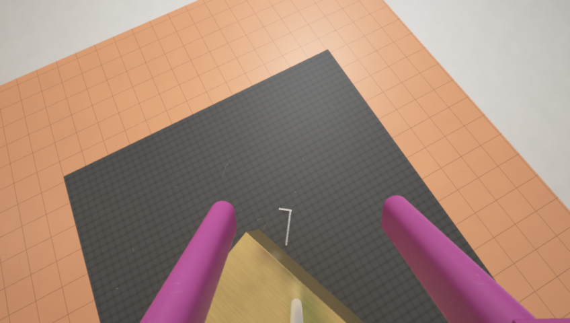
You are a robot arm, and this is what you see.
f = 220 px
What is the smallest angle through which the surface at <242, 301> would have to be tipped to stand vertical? 90 deg
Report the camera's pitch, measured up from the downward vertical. 16 deg
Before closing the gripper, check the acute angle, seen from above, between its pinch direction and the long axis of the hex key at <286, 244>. 81 deg
